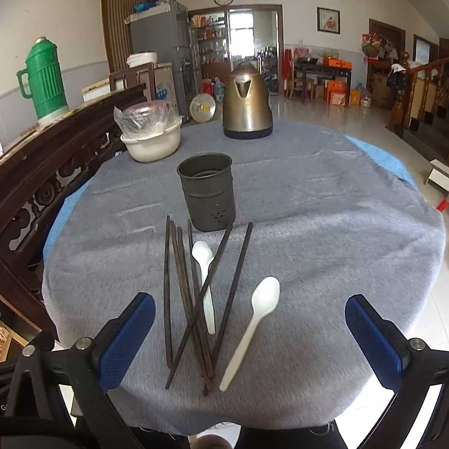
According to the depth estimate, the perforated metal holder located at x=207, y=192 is 30.8cm from the camera.
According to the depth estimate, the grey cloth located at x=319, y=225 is 35.6cm from the camera.
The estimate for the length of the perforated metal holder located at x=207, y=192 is 12.4cm.
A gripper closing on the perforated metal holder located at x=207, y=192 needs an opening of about 7.5cm.
